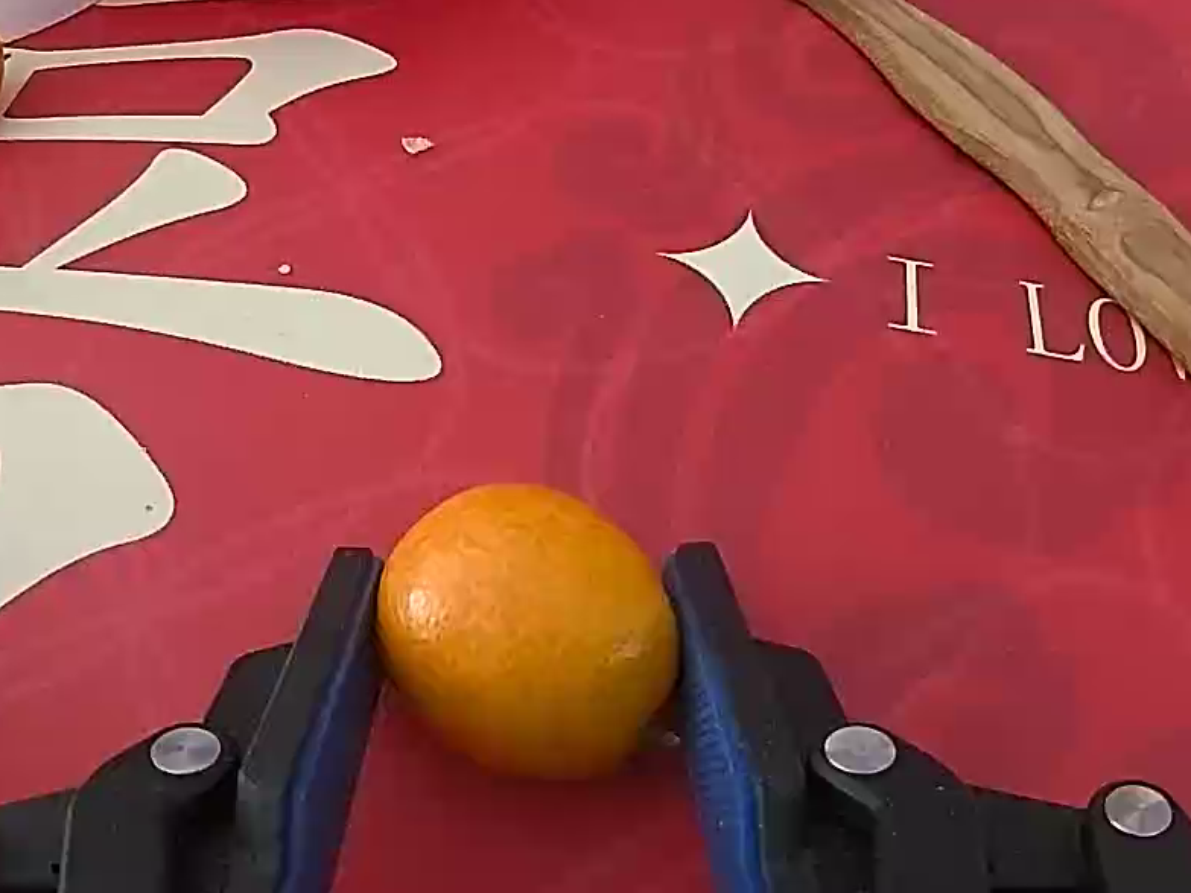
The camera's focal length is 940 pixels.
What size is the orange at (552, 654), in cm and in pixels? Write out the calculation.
Actual size ≈ 3.7 cm
Opposite edges: (414, 521), (643, 742)
Apparent size = √((643 - 414)² + (742 - 521)²) = 318 px
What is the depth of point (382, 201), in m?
0.184
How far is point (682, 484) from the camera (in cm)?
14.0
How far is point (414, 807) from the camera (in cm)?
11.1
